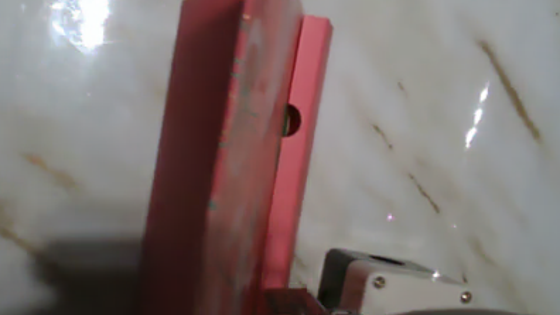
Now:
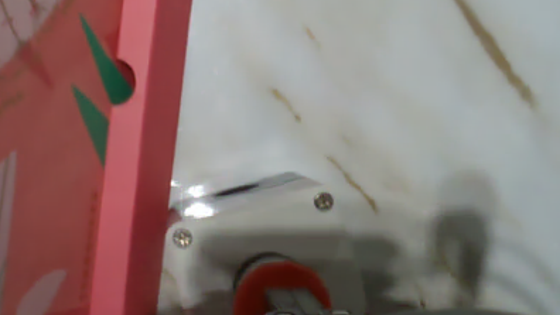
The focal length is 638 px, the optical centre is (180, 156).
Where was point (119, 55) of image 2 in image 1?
[290, 100]
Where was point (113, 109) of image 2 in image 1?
[283, 139]
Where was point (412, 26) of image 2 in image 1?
[467, 84]
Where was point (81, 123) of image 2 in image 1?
[275, 150]
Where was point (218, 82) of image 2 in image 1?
[339, 119]
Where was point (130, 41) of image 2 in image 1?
[297, 92]
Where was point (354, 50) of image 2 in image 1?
[429, 99]
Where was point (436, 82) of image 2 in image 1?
[481, 123]
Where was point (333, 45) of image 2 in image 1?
[416, 95]
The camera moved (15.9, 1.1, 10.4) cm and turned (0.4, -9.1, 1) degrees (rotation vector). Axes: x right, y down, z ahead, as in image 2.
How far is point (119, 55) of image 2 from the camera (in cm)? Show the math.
In image 1: (290, 100)
Lens distortion: small
Corrected for the turn = (290, 100) rotated by (-0.4, 9.1, -1) degrees = (397, 99)
Shift in x = 397 - 119 = 278 px
Pixels from centre = 397 - 180 = 217 px
Depth = (focal length * move right - pixels from centre * move ahead) / shift = (638 * 15.9 - 217 * 10.4) / 278 = (10144.2 - 2256.8) / 278 = 7887.4 / 278 = 28.4 cm
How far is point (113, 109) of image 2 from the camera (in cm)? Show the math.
In image 1: (283, 139)
Lens distortion: small
Corrected for the turn = (283, 139) rotated by (-0.4, 9.1, -1) degrees = (390, 140)
Shift in x = 390 - 113 = 277 px
Pixels from centre = 390 - 180 = 210 px
Depth = (focal length * move right - pixels from centre * move ahead) / shift = (638 * 15.9 - 210 * 10.4) / 277 = (10144.2 - 2184) / 277 = 7960.2 / 277 = 28.7 cm
